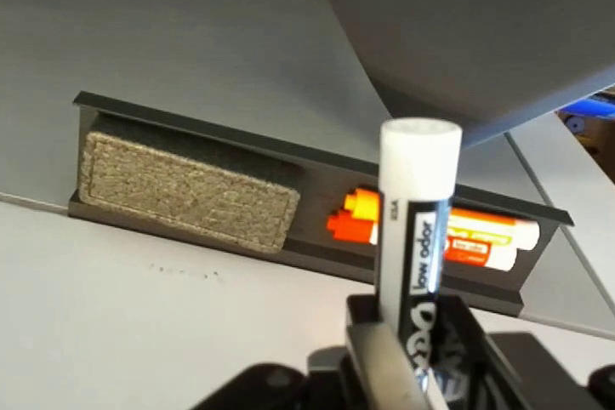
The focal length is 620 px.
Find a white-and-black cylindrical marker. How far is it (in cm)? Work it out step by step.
Position in the image: (418, 141)
Edge pixels: (378, 237), (445, 246)
Size in the image = sqrt((445 - 378)^2 + (246 - 237)^2) = 68 px
True size ≈ 1.5 cm
Depth = focal length * true size / size in the image = 620 * 1.5 / 68 = 13.7 cm
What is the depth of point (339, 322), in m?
0.377
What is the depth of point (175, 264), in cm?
38.5
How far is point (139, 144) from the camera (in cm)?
35.5
